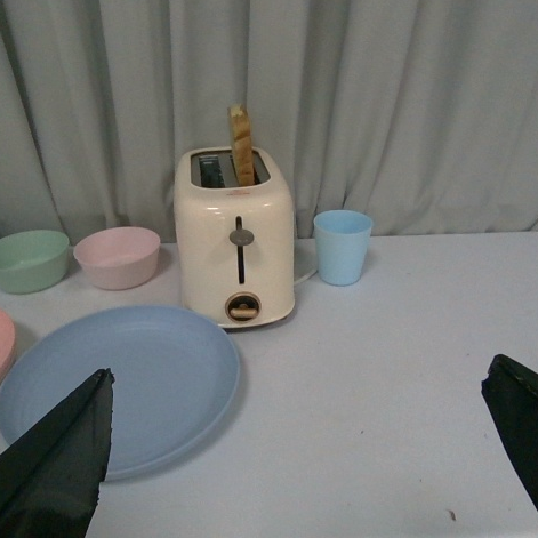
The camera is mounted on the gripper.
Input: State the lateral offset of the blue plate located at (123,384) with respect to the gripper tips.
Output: 0.131 metres to the left.
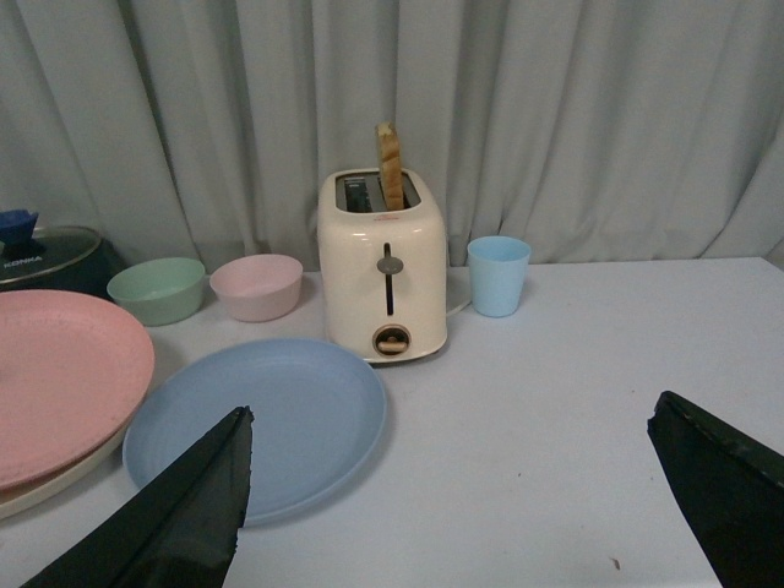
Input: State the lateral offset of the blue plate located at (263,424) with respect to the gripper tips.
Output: 0.130 metres to the left.
